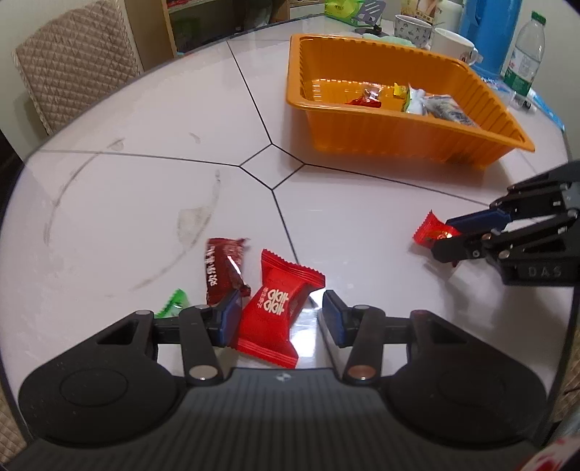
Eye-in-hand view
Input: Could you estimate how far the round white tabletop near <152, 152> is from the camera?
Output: Looks like 10.6 inches.
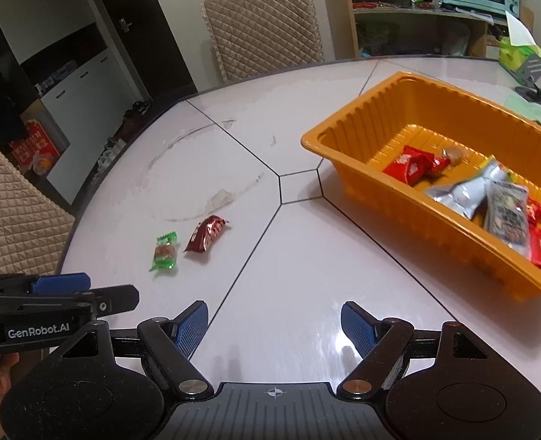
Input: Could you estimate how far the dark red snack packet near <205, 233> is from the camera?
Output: Looks like 10.8 inches.
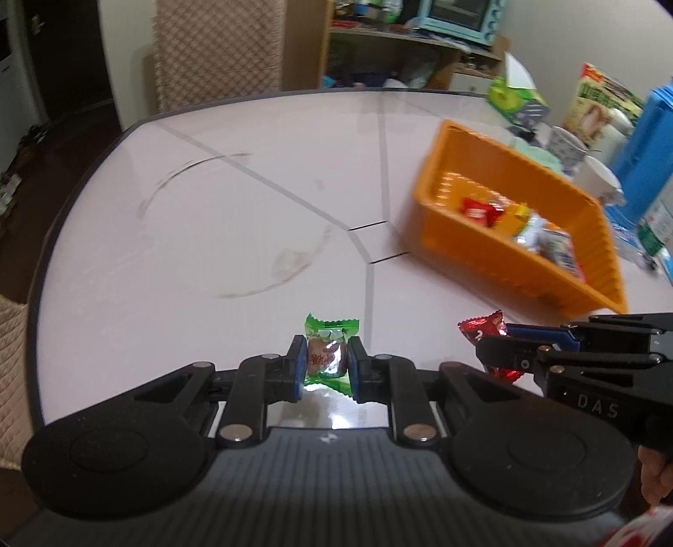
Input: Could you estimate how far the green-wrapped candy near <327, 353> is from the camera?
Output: Looks like 5.8 inches.
